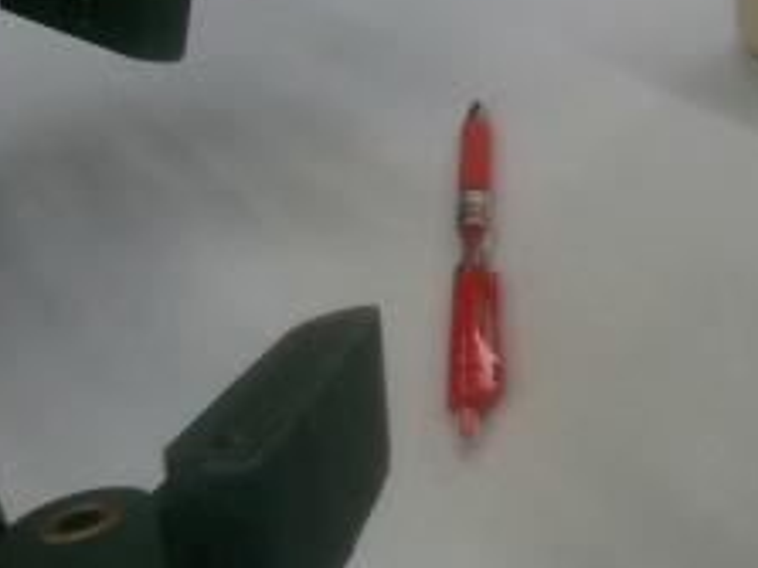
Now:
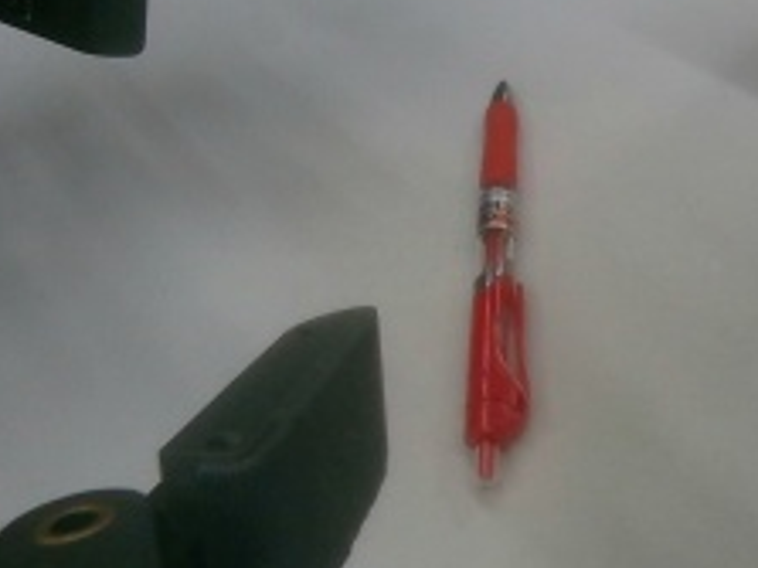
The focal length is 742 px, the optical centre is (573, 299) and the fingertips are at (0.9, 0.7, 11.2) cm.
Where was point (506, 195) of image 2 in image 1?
[481, 196]
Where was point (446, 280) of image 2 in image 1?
[429, 272]
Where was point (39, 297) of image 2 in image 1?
[57, 310]
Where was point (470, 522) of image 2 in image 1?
[453, 479]
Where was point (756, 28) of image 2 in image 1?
[704, 52]
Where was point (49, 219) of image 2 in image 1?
[68, 238]
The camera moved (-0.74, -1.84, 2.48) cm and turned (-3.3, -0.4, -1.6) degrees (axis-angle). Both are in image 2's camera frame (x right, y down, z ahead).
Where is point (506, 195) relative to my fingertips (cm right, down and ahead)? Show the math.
Same point in image 1: (481, 196)
Lens distortion: small
Without the rotation = (481, 196) rotated by (3.3, 0.4, 1.6) degrees = (489, 150)
Disparity in y = 150 - 195 = -45 px
Pixels from centre = 150 - 299 = -149 px
Depth = (focal length * move down - pixels from centre * move ahead) / disparity = (742 * (-1.84) - (-149) * 2.48) / (-45) = (-1365.28 - (-369.52)) / (-45) = -995.76 / (-45) = 22.1 cm
Right of the camera = (x - centre x) * depth / focal length = (506 - 573) * 22.1 / 742 = -2.0 cm
Down from the camera = (y - centre y) * depth / focal length = (195 - 299) * 22.1 / 742 = -3.1 cm
From the fingertips = (right, down, depth) - fingertips = (-2.0, -3.1, 22.1) - (0.9, 0.7, 11.2) = (-2.9, -3.8, 10.9) cm
Between the fingers? no
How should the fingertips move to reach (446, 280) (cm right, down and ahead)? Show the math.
Same point in image 1: (429, 272)
Lens distortion: small
Without the rotation = (429, 272) rotated by (3.3, 0.4, 1.6) degrees = (435, 225)
Disparity in y = 225 - 280 = -55 px
Pixels from centre = 225 - 299 = -74 px
Depth = (focal length * move down - pixels from centre * move ahead) / disparity = (742 * (-1.84) - (-74) * 2.48) / (-55) = (-1365.28 - (-183.52)) / (-55) = -1181.76 / (-55) = 21.5 cm
Right of the camera = (x - centre x) * depth / focal length = (446 - 573) * 21.5 / 742 = -3.7 cm
Down from the camera = (y - centre y) * depth / focal length = (280 - 299) * 21.5 / 742 = -0.6 cm
From the fingertips = (right, down, depth) - fingertips = (-3.7, -0.6, 21.5) - (0.9, 0.7, 11.2) = (-4.6, -1.3, 10.3) cm
Between the fingers? no
